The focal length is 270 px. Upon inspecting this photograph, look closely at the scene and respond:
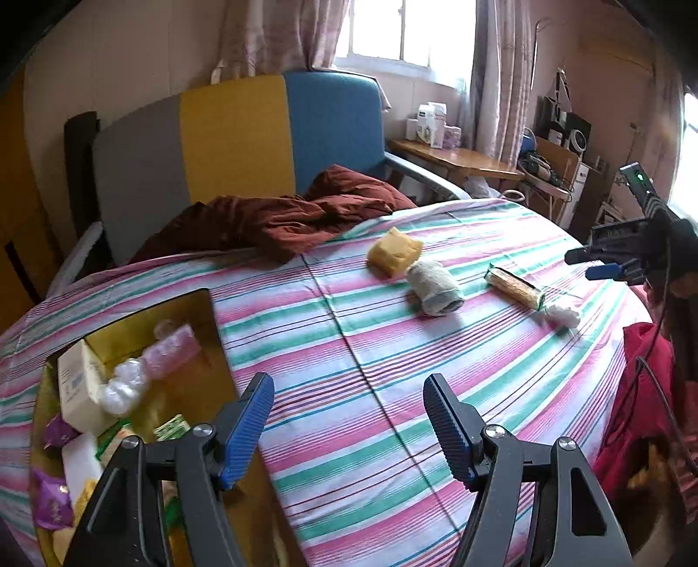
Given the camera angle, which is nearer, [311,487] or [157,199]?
[311,487]

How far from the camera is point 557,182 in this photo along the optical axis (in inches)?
47.01

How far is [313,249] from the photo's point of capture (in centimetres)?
41.0

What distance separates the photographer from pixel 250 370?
25.0 centimetres

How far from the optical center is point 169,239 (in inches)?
19.72

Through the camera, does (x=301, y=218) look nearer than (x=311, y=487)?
No

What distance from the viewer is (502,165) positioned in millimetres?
1089

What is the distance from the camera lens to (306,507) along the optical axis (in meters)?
0.161

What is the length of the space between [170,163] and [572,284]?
3.787 feet

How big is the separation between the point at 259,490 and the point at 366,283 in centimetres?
27.6

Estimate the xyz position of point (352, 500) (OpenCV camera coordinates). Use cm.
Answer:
(0.4, 14.9, 16.5)

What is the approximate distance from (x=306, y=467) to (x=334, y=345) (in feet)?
0.427

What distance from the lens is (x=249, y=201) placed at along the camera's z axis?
37.5 centimetres

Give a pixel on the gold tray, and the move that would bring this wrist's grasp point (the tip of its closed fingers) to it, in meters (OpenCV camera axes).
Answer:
(204,314), offset (-0.159, -0.025, 0.140)

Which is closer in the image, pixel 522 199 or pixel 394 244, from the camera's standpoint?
pixel 394 244

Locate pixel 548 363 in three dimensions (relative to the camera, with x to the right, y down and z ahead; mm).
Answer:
(252, 73, 262)

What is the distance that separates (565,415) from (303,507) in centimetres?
28.3

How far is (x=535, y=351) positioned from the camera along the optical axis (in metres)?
0.278
